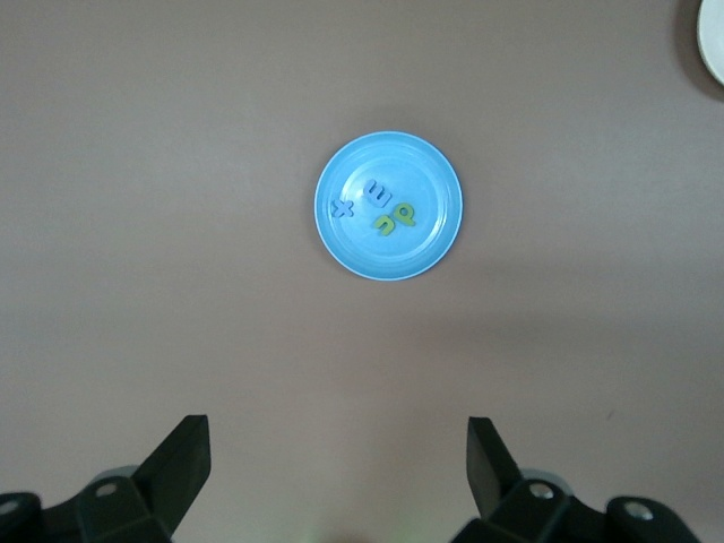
Q1. From the camera's point of view, which is nearer: pixel column 328, row 505 or pixel column 617, row 42?
A1. Pixel column 617, row 42.

Q2. Could you work out the distance between pixel column 617, row 42 and pixel column 213, row 32, in centimetres?
A2. Roughly 53.8 cm.

Q3. If you stretched a string from pixel column 63, row 500 straight to pixel column 419, row 131, how long would it be, in centimetres?
A3. The distance is about 80.0 cm.

Q4. So how far away from us is pixel column 213, row 32 in this picture, in centimetres?
A4. I'd say 58.7 cm.

